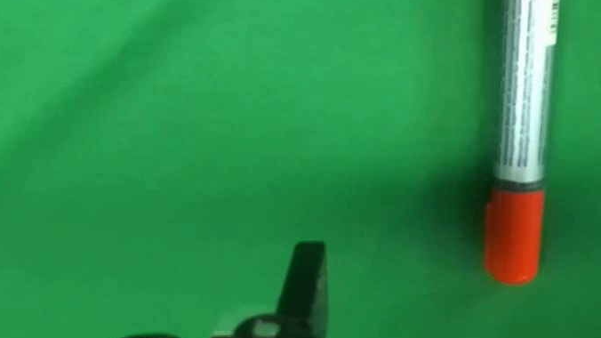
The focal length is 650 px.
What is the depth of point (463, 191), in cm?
23.3
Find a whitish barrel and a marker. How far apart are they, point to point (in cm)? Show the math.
Whitish barrel: pixel (530, 1), depth: about 20.0 cm
Marker: pixel (524, 53), depth: about 20.5 cm
Gap across the image: about 1.5 cm
Depth gap = 20.5 - 20.0 = 0.5 cm
Distance = sqrt(gap across the image^2 + depth gap^2) = sqrt(1.5^2 + 0.5^2) = 1.6 cm
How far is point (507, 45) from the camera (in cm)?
20.7
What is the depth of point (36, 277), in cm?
25.1
